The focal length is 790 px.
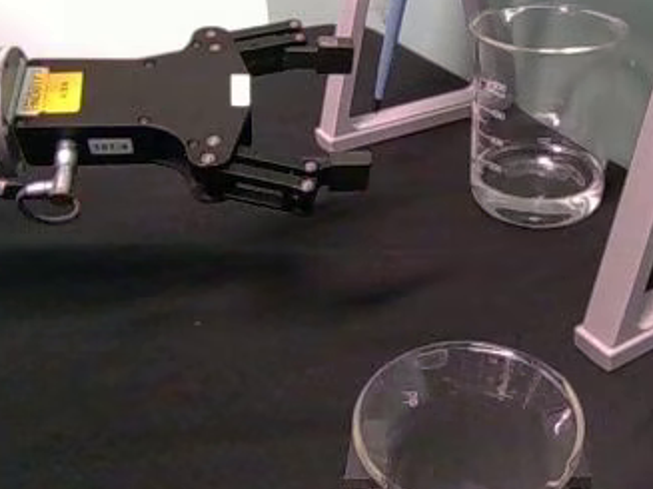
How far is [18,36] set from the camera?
3.249 ft

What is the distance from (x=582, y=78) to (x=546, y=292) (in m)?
0.12

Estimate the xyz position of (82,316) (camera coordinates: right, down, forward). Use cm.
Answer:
(-12.6, 3.7, 43.7)

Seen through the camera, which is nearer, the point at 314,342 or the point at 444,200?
the point at 314,342

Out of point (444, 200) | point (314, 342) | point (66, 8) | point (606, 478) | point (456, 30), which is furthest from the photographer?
point (66, 8)

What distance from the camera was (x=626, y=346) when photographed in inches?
14.24

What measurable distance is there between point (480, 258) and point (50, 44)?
29.38 inches

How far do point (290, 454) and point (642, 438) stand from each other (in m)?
0.15

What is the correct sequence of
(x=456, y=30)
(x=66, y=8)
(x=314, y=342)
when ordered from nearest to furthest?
(x=314, y=342) → (x=456, y=30) → (x=66, y=8)

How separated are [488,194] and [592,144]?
0.07 metres

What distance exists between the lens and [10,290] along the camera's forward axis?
0.46 m

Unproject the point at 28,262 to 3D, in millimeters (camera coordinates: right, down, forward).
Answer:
(-171, 10, 484)

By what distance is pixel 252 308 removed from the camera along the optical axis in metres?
0.43

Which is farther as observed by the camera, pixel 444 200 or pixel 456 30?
pixel 456 30

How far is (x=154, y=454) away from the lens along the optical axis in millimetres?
350

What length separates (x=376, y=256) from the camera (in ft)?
1.51

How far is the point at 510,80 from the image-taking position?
42.9 cm

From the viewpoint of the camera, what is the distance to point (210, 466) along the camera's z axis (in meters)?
0.34

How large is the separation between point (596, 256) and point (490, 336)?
98mm

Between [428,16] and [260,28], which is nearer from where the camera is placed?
[260,28]

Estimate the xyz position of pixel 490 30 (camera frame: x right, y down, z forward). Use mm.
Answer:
(102, -134, 476)

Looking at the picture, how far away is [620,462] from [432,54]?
488 mm

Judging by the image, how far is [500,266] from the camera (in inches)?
17.49
